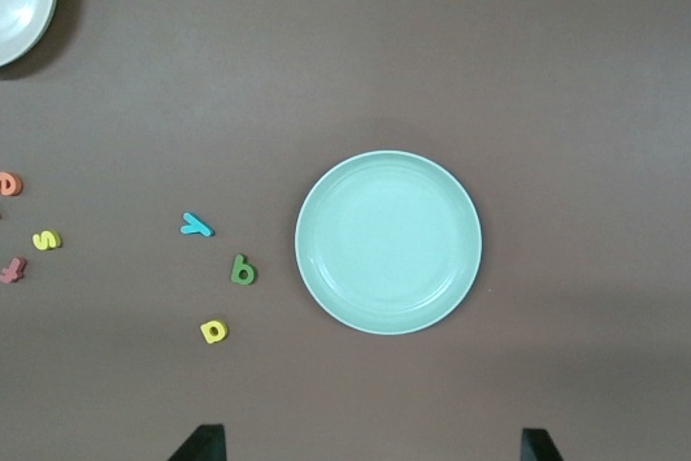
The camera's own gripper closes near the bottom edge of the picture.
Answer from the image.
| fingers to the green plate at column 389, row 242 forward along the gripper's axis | 39.9 cm |
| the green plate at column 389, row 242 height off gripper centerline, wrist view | Up 3.0 cm |
